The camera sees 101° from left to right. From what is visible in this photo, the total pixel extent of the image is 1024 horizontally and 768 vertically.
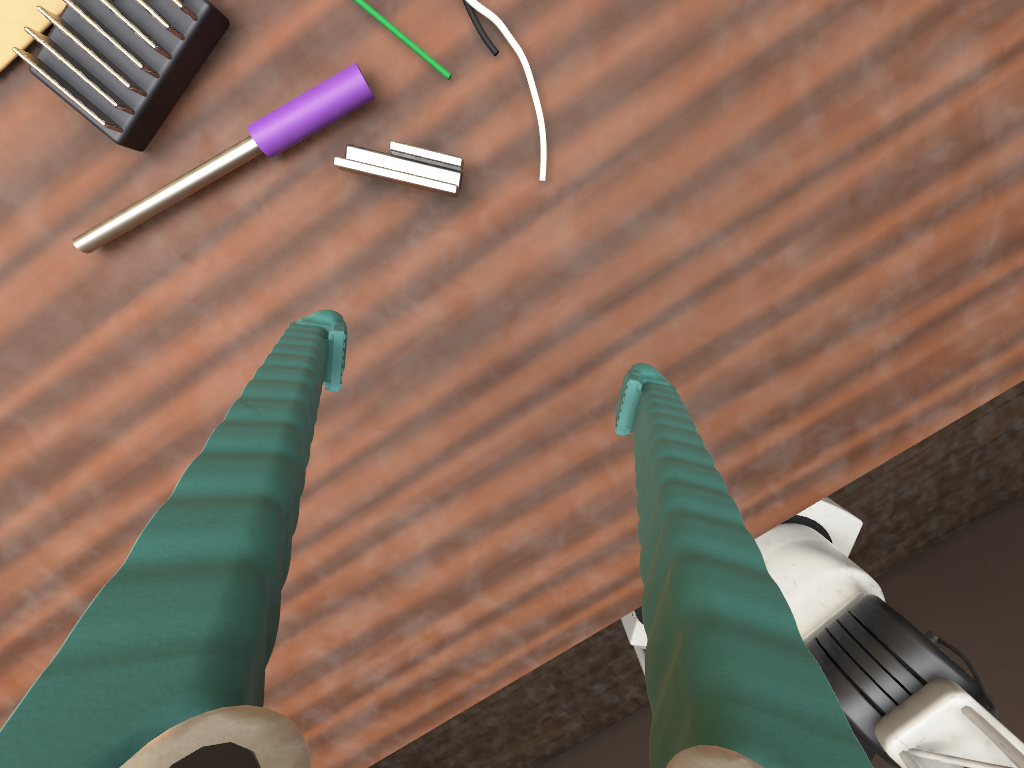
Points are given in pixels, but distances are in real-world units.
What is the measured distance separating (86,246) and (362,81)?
271 millimetres

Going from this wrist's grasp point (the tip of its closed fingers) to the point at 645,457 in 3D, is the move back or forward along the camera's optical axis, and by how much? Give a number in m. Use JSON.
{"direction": "back", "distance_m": 0.119}

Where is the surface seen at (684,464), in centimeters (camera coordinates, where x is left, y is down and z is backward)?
(-6.0, 2.8, -14.8)

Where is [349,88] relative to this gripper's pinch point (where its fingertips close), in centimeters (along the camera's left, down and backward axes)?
(10.9, -22.0, -2.9)

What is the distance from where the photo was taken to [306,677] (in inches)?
20.32

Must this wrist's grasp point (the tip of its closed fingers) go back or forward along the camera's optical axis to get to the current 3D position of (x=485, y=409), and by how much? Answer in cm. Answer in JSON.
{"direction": "forward", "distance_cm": 13.3}

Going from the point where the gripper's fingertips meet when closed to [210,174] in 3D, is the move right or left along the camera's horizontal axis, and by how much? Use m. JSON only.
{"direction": "left", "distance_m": 0.229}

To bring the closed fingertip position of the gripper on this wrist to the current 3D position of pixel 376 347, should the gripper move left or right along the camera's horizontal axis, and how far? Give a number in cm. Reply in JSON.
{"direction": "left", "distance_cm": 11.4}

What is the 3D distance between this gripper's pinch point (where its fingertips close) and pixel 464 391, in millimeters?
132

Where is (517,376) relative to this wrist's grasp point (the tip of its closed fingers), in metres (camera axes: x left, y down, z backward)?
(-0.023, 0.002, -0.126)

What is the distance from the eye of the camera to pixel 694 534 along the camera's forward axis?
105mm

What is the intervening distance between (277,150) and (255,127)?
20 millimetres

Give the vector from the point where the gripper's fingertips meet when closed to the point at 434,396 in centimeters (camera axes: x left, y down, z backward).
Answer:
(6.0, 2.3, -12.7)

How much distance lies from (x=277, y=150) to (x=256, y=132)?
0.057ft

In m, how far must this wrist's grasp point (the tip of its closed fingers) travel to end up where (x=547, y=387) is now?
0.142

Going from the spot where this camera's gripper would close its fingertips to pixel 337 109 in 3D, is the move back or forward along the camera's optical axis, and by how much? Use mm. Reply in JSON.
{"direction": "forward", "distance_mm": 37}

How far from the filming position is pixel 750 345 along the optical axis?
432 millimetres

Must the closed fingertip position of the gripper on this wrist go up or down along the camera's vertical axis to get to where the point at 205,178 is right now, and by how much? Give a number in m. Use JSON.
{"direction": "up", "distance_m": 0.159}

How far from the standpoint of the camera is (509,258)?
39.7 centimetres

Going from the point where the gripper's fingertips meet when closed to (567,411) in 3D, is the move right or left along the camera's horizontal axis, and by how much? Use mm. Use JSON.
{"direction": "right", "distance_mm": 75}
